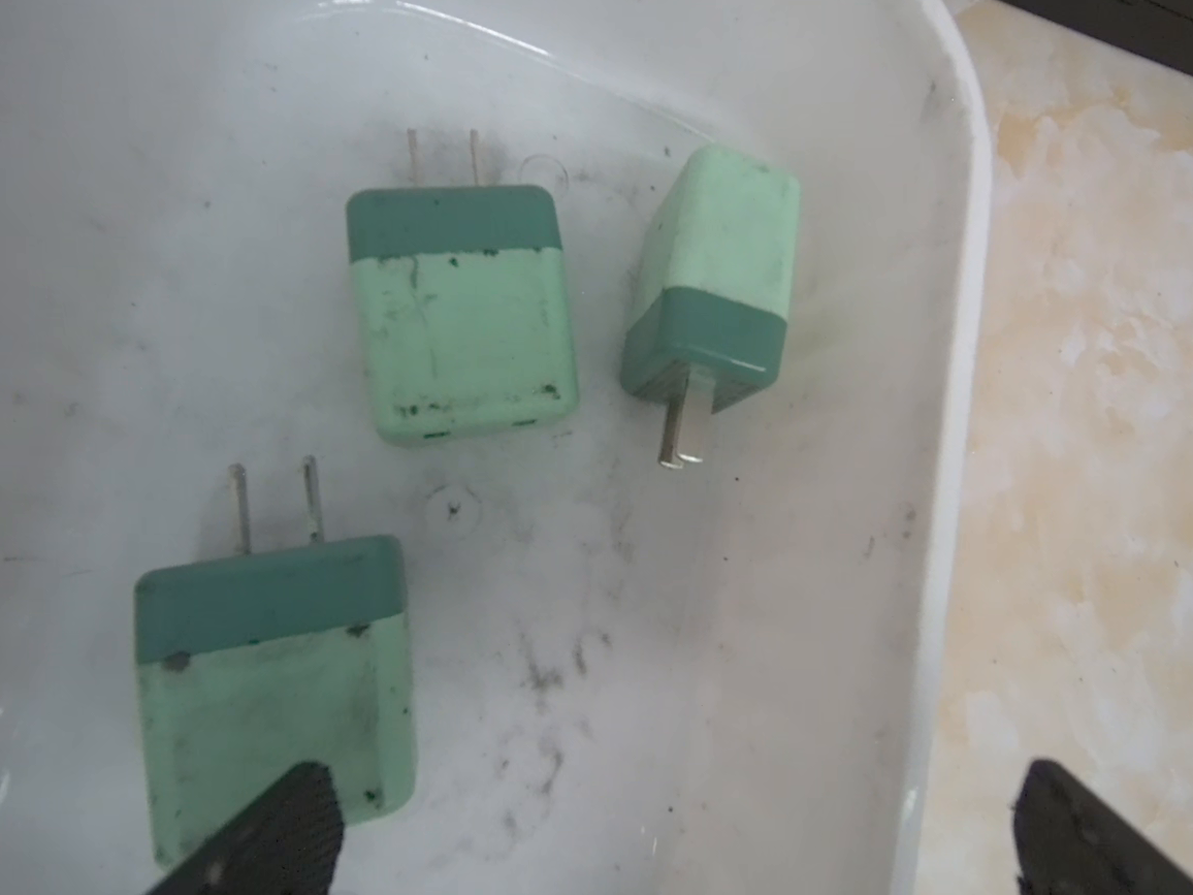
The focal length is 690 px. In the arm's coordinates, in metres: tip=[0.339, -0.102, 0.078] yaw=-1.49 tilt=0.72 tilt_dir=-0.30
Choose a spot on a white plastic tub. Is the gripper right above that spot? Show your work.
White plastic tub: pixel (25, 304)
Going straight down, the gripper lands at: (595, 709)
Offset right in the picture ≈ -0.103 m
Offset up in the picture ≈ 0.071 m
Picture right, in the arm's axes = (cos(yaw), sin(yaw)) = (cos(-1.49), sin(-1.49)) = (0.081, -0.997)
Picture up, in the arm's axes = (-sin(yaw), cos(yaw)) = (0.997, 0.081)
Move = offset right * picture right + offset up * picture up = -0.103 * (0.081, -0.997) + 0.071 * (0.997, 0.081) = (0.062, 0.108) m
Goal = tip + move = (0.339, -0.102) + (0.062, 0.108) = (0.401, 0.006) m
Length of the move = sqrt(0.062^2 + 0.108^2) = 0.125 m
Lined up (within 0.02 m)? 0.125 >= 0.02, so no
